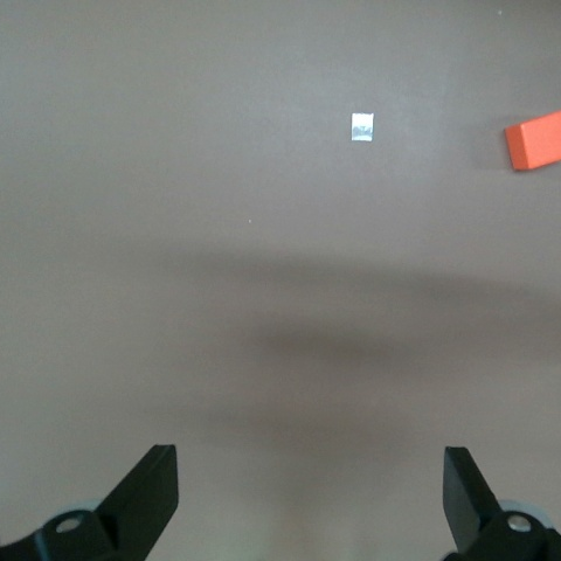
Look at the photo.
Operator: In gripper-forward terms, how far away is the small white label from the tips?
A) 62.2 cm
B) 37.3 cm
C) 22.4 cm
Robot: B) 37.3 cm
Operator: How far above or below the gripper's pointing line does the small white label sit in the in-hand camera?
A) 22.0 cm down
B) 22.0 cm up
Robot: B) 22.0 cm up
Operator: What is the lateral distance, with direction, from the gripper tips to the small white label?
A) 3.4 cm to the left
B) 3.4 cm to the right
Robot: B) 3.4 cm to the right
